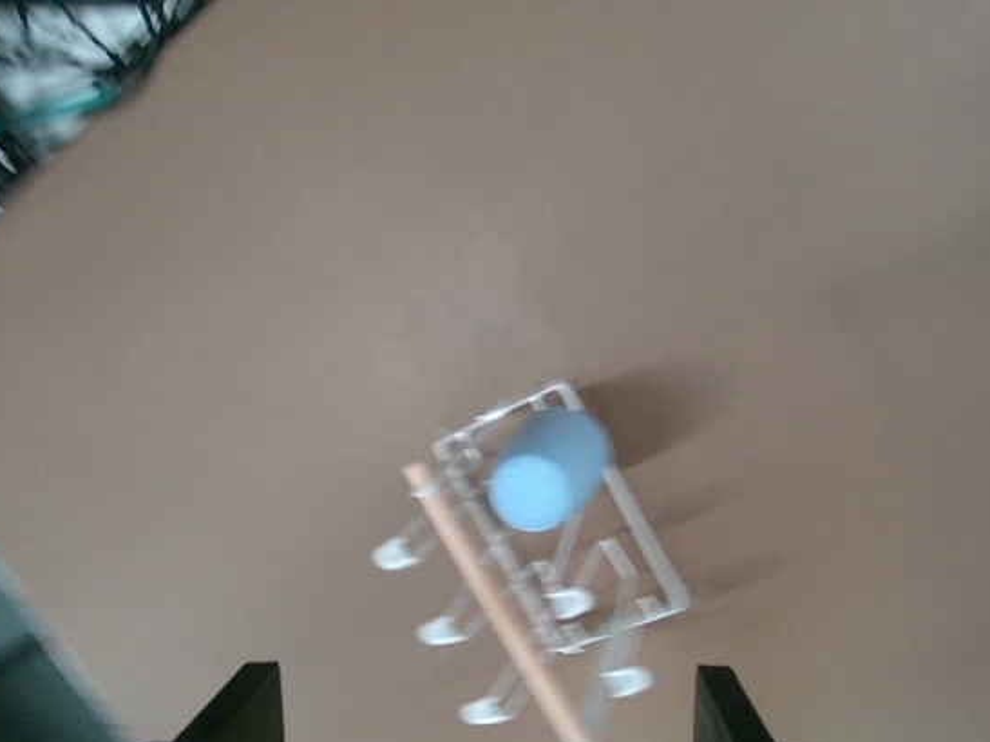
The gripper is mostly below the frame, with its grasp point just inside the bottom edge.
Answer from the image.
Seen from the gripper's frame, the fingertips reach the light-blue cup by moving 2 cm to the right, 2 cm up and 28 cm forward.
